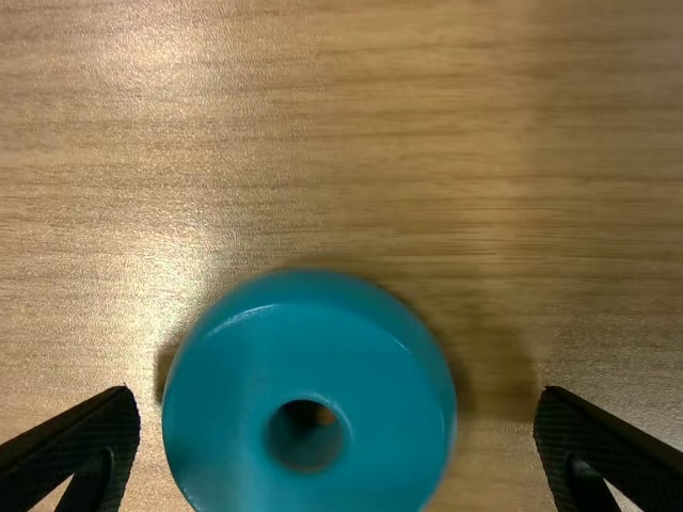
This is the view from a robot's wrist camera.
What's the spatial distance between the spot at (158, 40) and the spot at (553, 428)? Give it in mm. No need to be exact.
114 millimeters
Distance of the spot at (553, 428) from camera < 100 millimeters? Write 1 for yes and 0 for no.
1
Range to the spot at (156, 196)? Give it in mm. No need to be exact.
95 millimeters or so.
